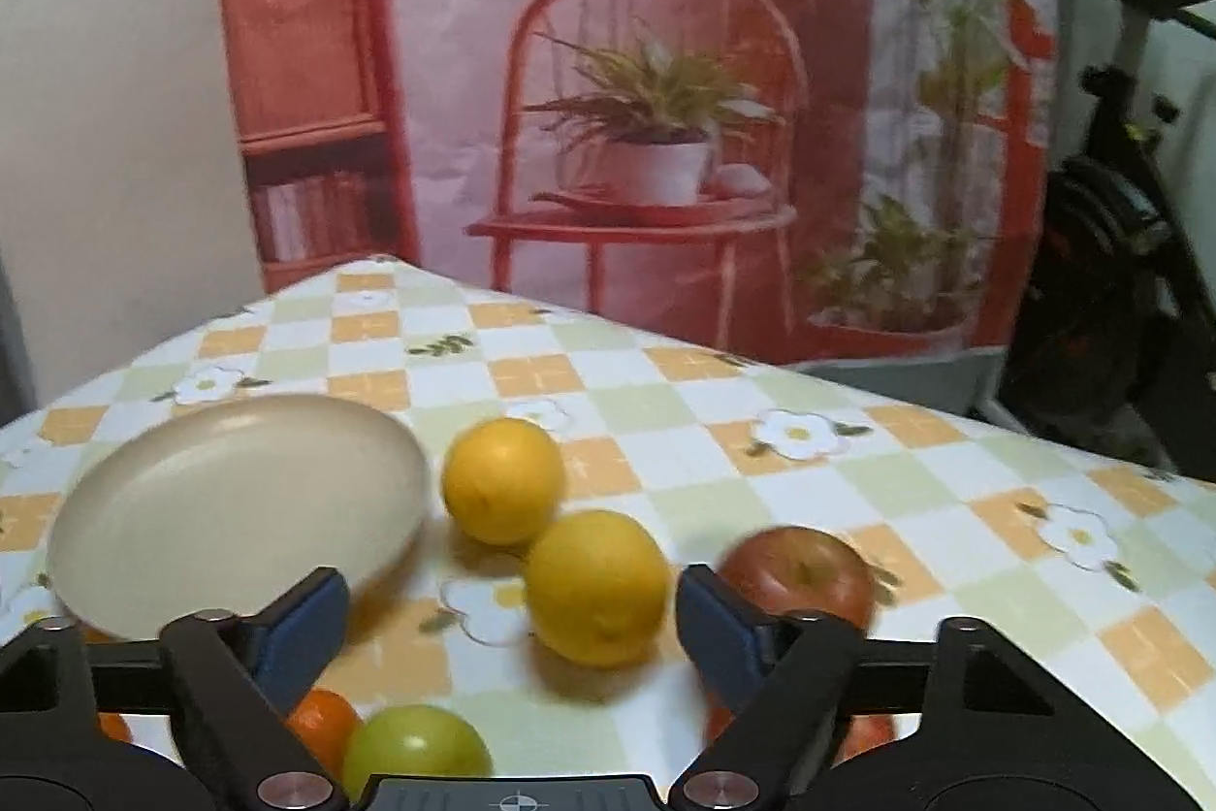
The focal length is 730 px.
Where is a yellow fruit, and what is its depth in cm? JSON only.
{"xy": [599, 581], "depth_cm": 24.5}
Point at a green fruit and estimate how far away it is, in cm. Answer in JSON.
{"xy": [400, 739], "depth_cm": 19.3}
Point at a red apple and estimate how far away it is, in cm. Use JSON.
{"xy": [783, 568], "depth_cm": 23.0}
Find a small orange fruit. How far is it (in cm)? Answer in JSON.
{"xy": [325, 722], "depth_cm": 21.3}
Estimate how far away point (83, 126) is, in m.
1.023
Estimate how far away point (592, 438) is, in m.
0.408
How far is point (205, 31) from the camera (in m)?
0.981
